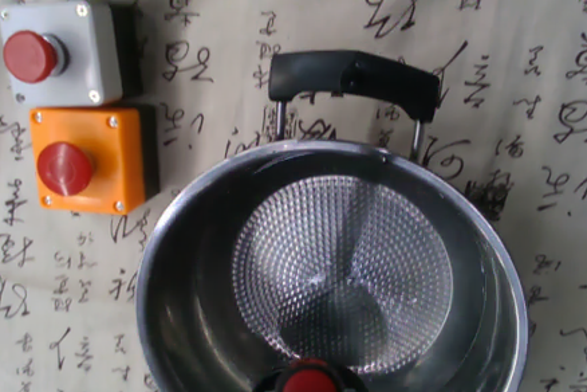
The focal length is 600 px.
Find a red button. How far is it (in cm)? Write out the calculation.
Location: (66, 169)
Edge pixels: (44, 148), (84, 188)
Apparent size = sqrt((84 - 44)**2 + (188 - 148)**2) = 57 px
Actual size ~ 3.9 cm
Distance = focal length * actual size / apparent size = 600 * 3.9 / 57 = 41.1 cm
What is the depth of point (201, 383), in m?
0.505
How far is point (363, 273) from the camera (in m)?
0.510
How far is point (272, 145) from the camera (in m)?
0.391
